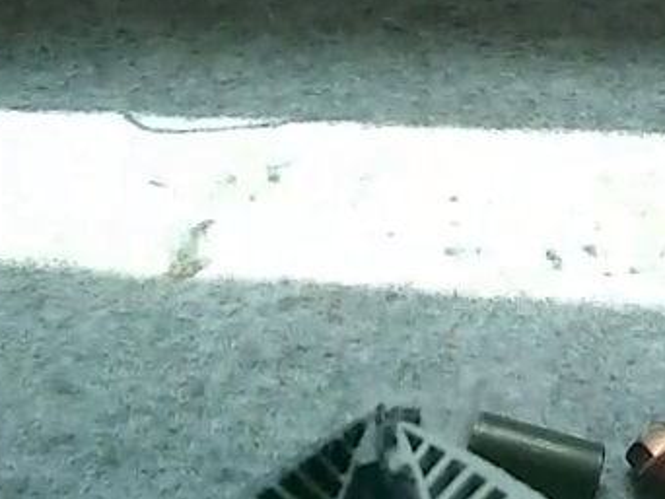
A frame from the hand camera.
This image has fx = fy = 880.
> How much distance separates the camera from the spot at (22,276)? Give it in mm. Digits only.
286
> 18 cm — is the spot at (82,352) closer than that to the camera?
no
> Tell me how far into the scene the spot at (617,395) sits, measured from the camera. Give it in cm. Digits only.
24
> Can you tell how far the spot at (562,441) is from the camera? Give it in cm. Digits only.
22
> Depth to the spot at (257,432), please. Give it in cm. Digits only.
24
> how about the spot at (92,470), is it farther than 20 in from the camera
no
